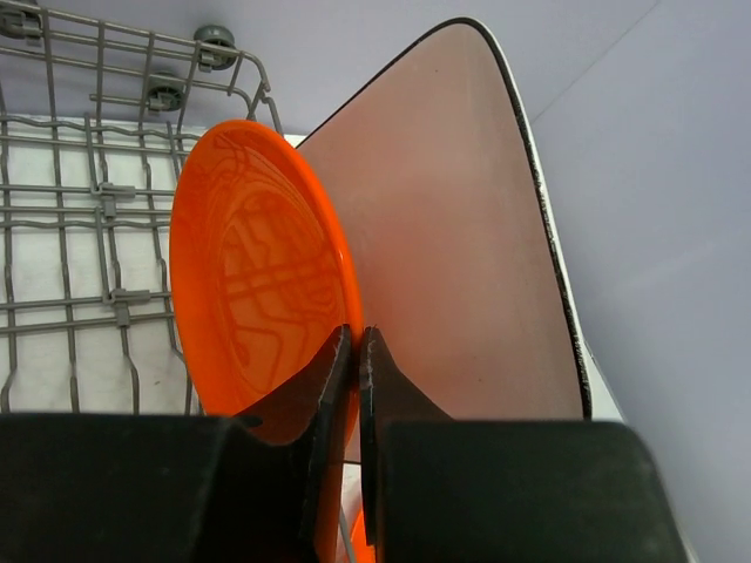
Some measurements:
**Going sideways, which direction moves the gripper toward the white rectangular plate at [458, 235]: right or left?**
right

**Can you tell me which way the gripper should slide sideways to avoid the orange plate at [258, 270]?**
right

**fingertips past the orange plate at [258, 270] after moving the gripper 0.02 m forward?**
no

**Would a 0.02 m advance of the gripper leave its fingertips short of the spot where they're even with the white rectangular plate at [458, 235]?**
yes

